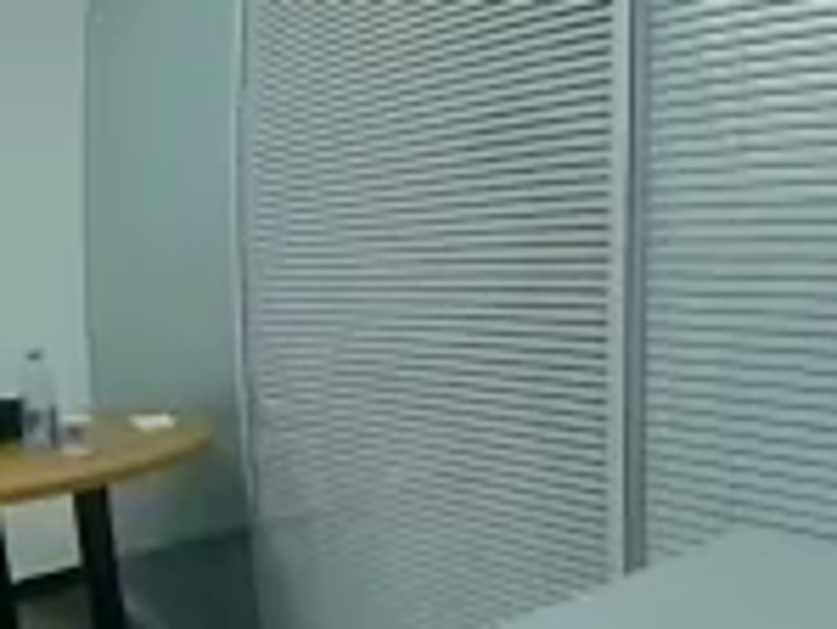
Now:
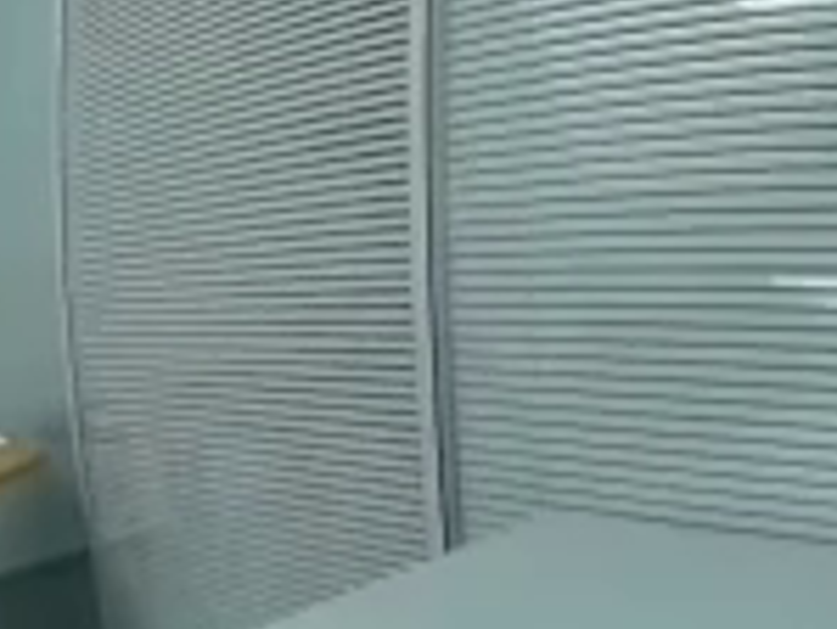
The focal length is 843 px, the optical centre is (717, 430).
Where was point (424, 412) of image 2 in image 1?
[611, 416]
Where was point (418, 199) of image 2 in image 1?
[614, 199]
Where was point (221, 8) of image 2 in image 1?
[402, 1]
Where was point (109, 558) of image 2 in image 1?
[270, 538]
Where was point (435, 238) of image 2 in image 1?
[631, 239]
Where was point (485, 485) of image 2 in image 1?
[668, 494]
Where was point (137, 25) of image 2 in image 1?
[313, 18]
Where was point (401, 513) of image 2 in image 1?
[580, 518]
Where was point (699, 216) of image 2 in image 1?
out of view
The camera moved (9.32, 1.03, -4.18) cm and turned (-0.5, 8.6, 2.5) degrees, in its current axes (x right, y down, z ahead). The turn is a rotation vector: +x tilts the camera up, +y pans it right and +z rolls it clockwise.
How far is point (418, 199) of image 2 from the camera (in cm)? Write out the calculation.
In image 1: (614, 199)
Lens distortion: too large to triangulate
Depth by eye ~ 116.1 cm
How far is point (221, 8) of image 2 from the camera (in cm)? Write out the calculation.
In image 1: (402, 1)
Lens distortion: too large to triangulate
Depth by eye ~ 128.9 cm
